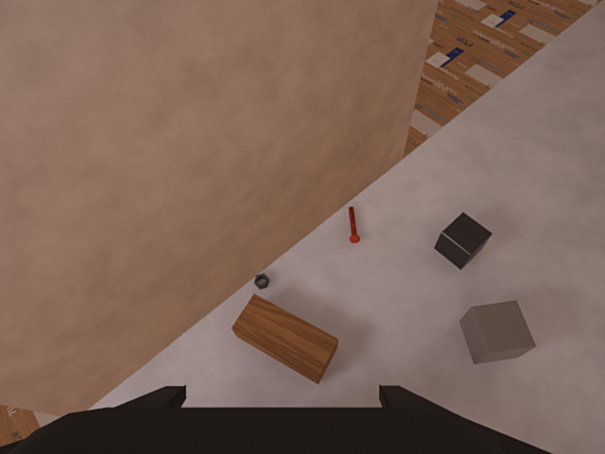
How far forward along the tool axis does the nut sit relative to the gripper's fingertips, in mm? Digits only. 255
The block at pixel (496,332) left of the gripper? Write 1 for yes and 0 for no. 0
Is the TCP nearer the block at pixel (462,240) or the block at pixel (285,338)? block at pixel (285,338)
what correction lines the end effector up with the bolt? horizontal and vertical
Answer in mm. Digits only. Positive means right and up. (54, 41)
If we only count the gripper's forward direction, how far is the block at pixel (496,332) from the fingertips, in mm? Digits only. 190
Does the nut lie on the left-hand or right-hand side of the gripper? left
